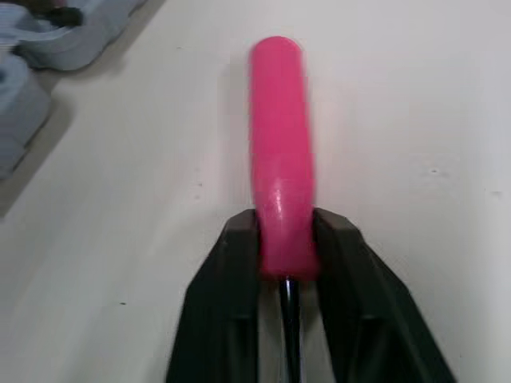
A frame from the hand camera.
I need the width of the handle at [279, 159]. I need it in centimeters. 2.0
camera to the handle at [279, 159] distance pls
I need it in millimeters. 96
